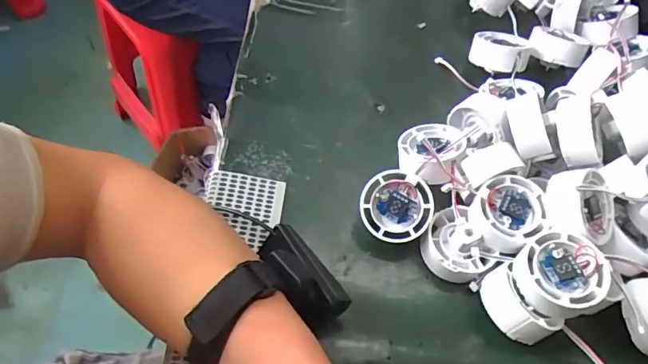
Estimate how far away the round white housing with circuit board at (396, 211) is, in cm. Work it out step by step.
Edge pixels: (359, 206), (434, 206)
Actual span ≈ 5.8 cm
Apparent span = 434 - 359 = 75 px
Focal length ≈ 480 px
Depth = focal length × actual span / apparent span = 480 × 5.8 / 75 = 37.1 cm
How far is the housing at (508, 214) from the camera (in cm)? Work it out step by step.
Edge pixels: (467, 216), (546, 216)
Actual span ≈ 5.8 cm
Apparent span = 546 - 467 = 79 px
Depth = focal length × actual span / apparent span = 480 × 5.8 / 79 = 35.2 cm
